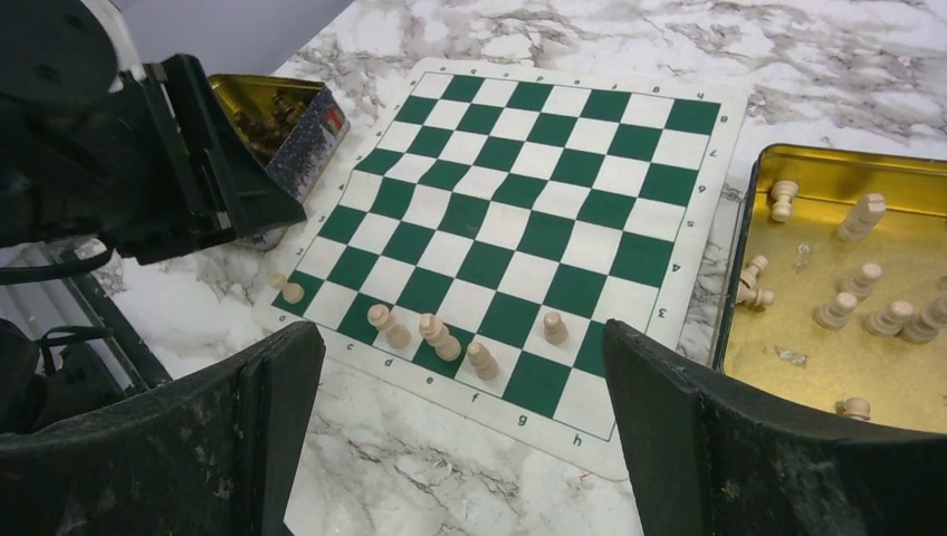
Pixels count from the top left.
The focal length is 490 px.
The off-center distance of the green-and-white checkered board at <520, 206> from the gripper centerline is 4.2 cm to the right.
The arm's lateral step to align the jaws with the gold tin at <879, 369> is 24.0 cm to the right.
